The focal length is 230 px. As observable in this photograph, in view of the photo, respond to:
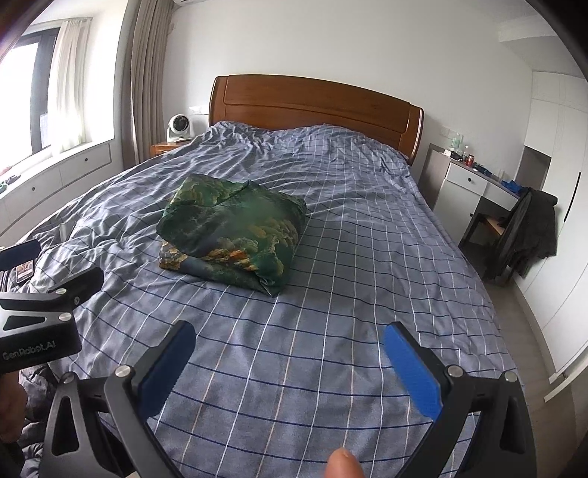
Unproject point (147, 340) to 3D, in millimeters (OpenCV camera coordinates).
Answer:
(-237, 160, 290)

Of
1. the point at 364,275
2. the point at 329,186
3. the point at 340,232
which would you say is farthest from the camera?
the point at 329,186

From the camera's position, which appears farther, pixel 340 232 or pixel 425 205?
pixel 425 205

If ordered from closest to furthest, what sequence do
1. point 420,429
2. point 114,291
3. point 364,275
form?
1. point 420,429
2. point 114,291
3. point 364,275

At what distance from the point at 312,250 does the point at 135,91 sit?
8.243 ft

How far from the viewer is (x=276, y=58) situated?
1642 mm

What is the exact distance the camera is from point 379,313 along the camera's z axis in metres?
0.42

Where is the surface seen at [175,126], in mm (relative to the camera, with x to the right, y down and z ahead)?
(-1207, -1183, 1940)

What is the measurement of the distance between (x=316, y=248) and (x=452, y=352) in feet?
1.34

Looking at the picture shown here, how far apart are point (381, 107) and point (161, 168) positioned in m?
1.72

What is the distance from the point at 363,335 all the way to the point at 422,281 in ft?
0.87

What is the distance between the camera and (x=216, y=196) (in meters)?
0.47

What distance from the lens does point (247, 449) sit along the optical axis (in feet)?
0.63

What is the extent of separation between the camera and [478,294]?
485 mm

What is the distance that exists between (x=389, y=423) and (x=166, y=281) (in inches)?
18.48

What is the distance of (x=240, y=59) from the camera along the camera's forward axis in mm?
1691

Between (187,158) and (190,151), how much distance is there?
0.556ft

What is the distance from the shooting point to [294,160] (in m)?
1.35

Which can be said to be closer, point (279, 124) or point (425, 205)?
point (425, 205)

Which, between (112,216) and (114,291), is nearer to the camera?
(114,291)

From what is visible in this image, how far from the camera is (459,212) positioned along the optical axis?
62.71 inches

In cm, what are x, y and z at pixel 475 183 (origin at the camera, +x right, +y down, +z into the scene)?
(149.9, -48.5, 142.7)

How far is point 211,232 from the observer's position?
0.40 m
